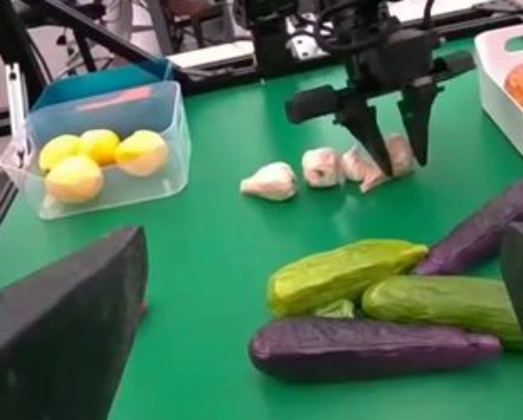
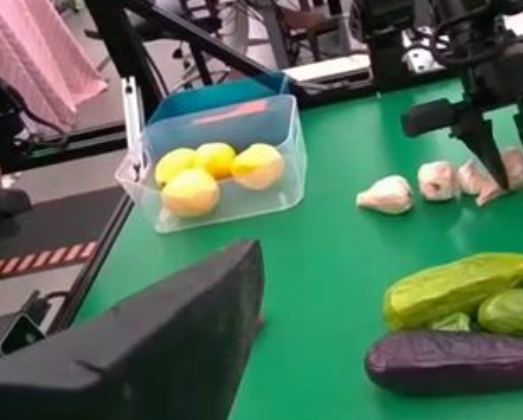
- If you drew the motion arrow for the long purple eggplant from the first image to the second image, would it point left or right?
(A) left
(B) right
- (B)
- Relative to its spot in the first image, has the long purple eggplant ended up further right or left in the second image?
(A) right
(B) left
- (A)
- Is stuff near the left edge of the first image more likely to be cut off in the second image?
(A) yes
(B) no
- (B)
